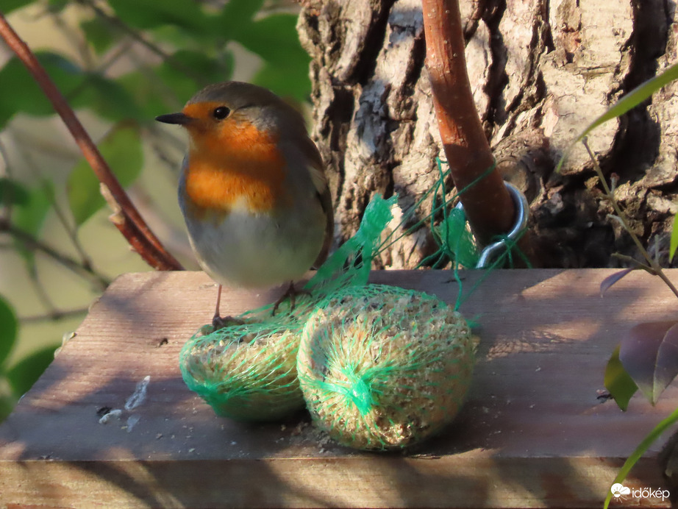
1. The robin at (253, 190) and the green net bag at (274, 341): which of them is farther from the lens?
the robin
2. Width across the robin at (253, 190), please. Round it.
roughly 0.06 meters
